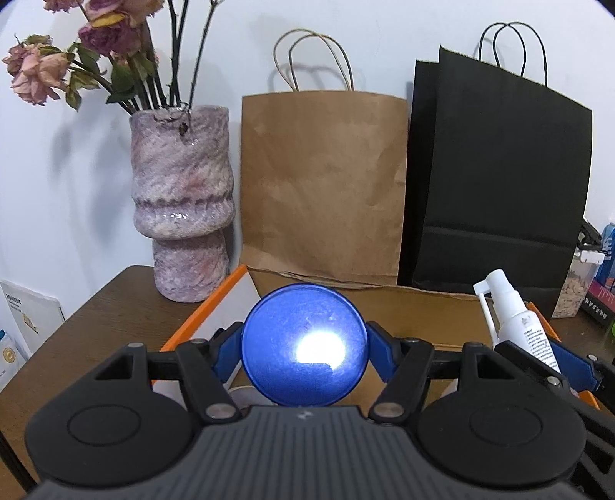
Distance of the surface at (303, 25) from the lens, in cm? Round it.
29cm
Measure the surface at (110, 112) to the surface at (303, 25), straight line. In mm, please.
333mm
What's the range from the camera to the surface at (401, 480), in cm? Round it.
4cm
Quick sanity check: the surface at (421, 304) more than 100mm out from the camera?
Yep
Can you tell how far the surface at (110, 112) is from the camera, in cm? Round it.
35cm
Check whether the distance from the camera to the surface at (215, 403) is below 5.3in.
Yep
